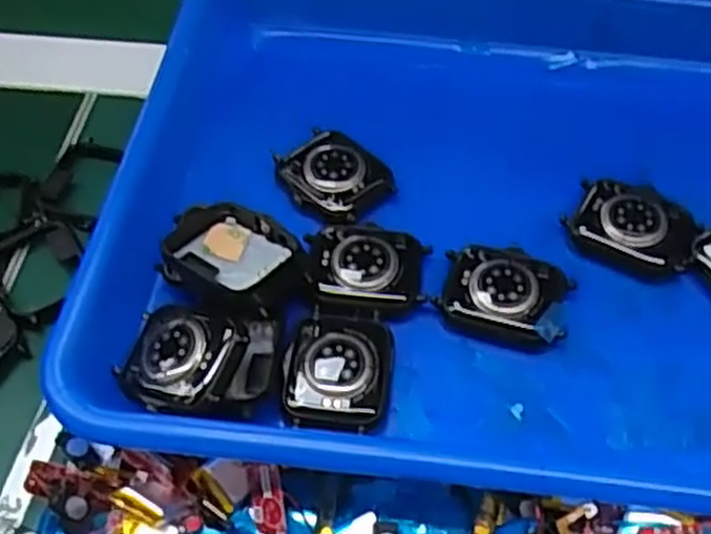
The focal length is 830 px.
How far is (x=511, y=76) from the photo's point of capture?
0.38 m

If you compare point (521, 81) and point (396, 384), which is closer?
point (396, 384)

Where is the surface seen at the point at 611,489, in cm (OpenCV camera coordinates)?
(8.4, 7.3, 27.1)

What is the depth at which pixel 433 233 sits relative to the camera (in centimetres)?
32.4

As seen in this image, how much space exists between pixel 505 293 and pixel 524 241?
3.3cm

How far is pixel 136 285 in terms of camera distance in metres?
0.30

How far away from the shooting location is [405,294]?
12.01 inches

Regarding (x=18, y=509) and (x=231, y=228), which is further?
(x=231, y=228)

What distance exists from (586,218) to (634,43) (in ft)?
0.39

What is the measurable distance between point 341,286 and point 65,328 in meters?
0.10

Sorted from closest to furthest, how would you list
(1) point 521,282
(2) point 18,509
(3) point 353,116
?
(2) point 18,509 < (1) point 521,282 < (3) point 353,116

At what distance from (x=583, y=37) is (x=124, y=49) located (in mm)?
248

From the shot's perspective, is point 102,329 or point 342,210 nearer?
point 102,329

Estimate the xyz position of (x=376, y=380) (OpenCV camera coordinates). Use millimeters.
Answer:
(7, 39, 283)

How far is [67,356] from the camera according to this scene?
10.84 inches

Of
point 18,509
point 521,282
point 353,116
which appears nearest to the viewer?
point 18,509

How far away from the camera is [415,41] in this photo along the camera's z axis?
392 mm

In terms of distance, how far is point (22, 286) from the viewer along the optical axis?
0.33 m

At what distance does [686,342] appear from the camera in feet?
0.97

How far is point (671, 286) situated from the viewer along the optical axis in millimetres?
307

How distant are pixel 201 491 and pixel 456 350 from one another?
10.1 centimetres

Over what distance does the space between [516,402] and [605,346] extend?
0.04m

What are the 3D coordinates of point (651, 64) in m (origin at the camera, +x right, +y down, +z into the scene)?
(0.139, -0.095, 0.390)
